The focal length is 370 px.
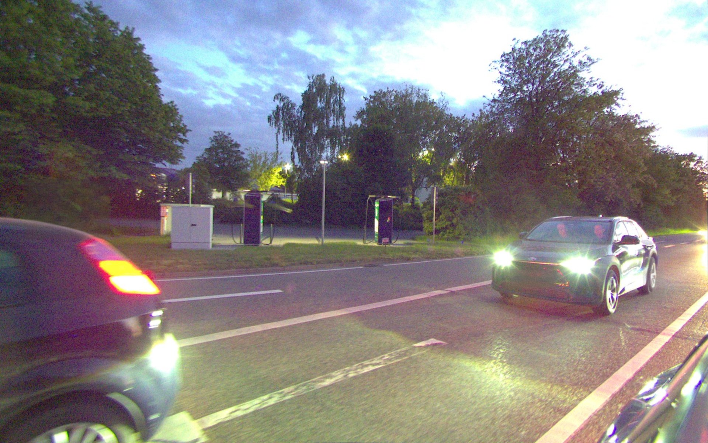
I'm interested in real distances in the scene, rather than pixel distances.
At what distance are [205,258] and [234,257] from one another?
92 centimetres

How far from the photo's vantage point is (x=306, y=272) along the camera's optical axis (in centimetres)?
980

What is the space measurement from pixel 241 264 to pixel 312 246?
5.33 metres

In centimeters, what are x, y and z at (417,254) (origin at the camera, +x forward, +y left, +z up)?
(1434, -267, -138)

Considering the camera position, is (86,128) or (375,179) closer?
(86,128)

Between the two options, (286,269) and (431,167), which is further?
(431,167)

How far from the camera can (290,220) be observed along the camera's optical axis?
33960mm

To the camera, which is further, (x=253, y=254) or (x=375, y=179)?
(x=375, y=179)

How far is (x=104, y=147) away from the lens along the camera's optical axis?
2166 centimetres

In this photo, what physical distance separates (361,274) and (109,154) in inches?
688

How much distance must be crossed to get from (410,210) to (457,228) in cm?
1993

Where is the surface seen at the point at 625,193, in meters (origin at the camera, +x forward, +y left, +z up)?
(35.42, -26.79, 2.20)

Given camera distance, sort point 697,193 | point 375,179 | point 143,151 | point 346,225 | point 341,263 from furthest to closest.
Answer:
point 697,193, point 375,179, point 346,225, point 143,151, point 341,263

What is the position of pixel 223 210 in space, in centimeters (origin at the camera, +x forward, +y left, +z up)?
(3582, 1232, 68)

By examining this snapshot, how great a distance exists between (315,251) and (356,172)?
22131mm

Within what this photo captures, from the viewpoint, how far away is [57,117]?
1889 cm

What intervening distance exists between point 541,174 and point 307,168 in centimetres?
2081

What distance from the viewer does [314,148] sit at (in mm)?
32450

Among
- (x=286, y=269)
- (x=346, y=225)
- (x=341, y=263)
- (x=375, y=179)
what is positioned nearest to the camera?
(x=286, y=269)

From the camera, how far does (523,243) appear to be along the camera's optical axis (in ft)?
22.6

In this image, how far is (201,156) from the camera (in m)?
45.6

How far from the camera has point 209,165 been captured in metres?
44.0

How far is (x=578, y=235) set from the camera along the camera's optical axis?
314 inches
